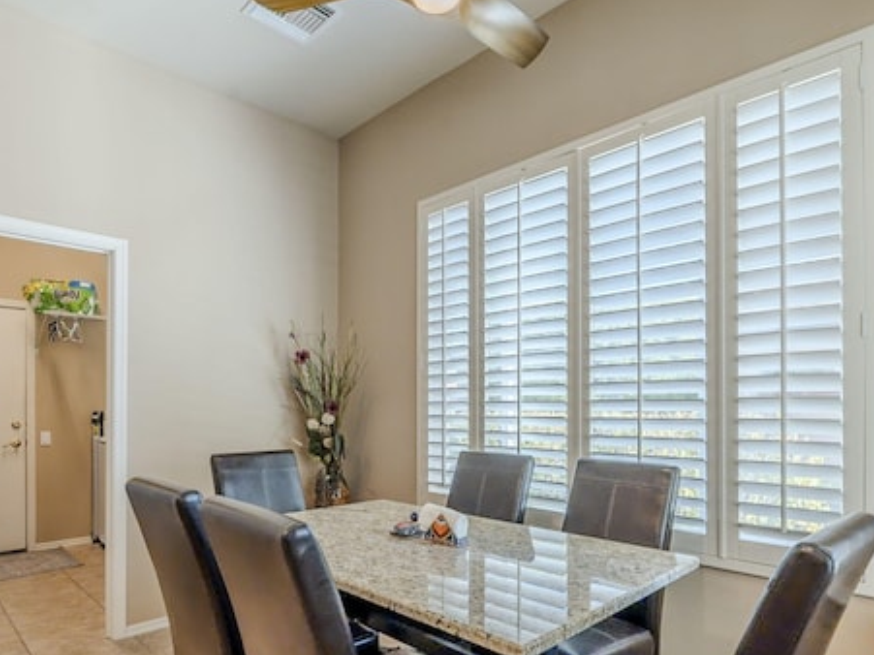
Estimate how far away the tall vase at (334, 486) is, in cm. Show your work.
Opposite edges: (329, 464), (329, 506)
Physical span: about 29.0 cm
Span in pixels = 506 - 464 = 42 px
Focal length: about 550 px
Depth = focal length * physical span / span in pixels = 550 * 29.0 / 42 = 379.8 cm
